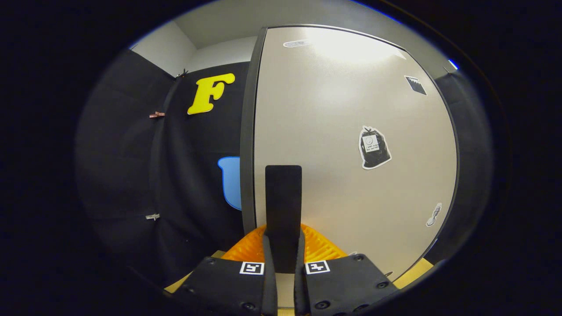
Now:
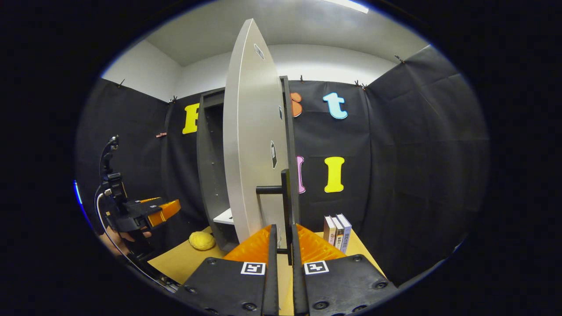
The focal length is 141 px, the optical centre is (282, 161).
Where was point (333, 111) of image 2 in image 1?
hidden
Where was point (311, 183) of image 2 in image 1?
hidden
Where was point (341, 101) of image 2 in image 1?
hidden
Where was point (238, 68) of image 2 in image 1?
moved
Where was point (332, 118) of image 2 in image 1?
hidden
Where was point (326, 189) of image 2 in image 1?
hidden
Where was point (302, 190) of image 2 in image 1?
hidden
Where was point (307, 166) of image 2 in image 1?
hidden
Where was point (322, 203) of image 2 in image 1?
hidden
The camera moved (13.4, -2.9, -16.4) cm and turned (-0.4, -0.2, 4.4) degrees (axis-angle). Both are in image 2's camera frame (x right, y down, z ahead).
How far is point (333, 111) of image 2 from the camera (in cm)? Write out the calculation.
In image 1: hidden, so can't triangulate
Depth by eye ≈ 102.2 cm
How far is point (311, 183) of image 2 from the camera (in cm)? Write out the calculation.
In image 1: hidden, so can't triangulate
Depth by eye ≈ 102.5 cm
